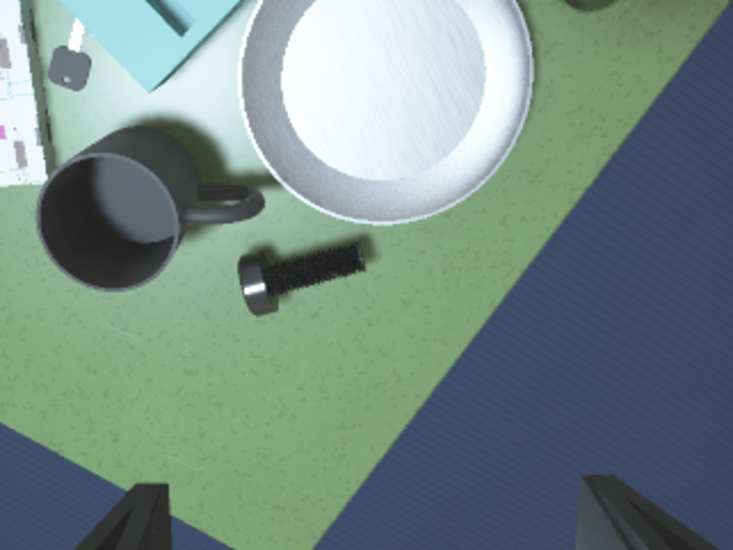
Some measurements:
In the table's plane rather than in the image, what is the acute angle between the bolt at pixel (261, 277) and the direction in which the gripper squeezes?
16 degrees
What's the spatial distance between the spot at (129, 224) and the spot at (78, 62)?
0.096 m
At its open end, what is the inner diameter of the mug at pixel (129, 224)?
0.069 m
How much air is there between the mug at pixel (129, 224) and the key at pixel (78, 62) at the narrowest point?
0.029 m
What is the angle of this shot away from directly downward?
19 degrees
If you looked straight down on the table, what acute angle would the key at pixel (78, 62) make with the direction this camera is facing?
24 degrees
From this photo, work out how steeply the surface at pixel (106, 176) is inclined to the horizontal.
0 degrees
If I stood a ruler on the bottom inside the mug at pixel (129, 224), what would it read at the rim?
0.076 m
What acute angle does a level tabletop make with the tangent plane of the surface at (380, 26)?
0 degrees
